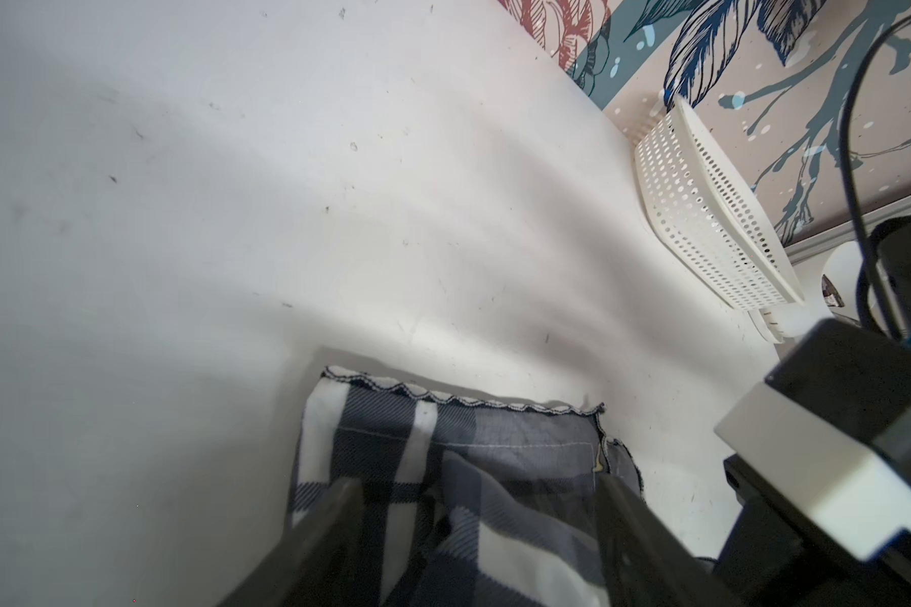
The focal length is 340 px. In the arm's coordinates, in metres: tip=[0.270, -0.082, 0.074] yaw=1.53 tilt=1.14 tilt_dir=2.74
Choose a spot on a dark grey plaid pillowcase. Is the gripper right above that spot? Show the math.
Dark grey plaid pillowcase: pixel (379, 424)
Going straight down, the gripper lands at: (393, 497)
Gap right in the image ≈ -0.011 m
Gap up in the image ≈ 0.024 m
Image right, in the arm's axes = (cos(yaw), sin(yaw)) = (cos(1.53), sin(1.53)) = (0.041, 0.999)
Image up, in the arm's axes = (-sin(yaw), cos(yaw)) = (-0.999, 0.041)
Move = gap right × image right + gap up × image up = -0.011 × (0.041, 0.999) + 0.024 × (-0.999, 0.041) = (-0.024, -0.010) m
Goal = tip + move = (0.270, -0.082) + (-0.024, -0.010) = (0.246, -0.092) m
Distance to move = √((-0.024)² + (-0.010)²) = 0.026 m
Lined up (within 0.02 m)? 0.026 ≥ 0.02, so no
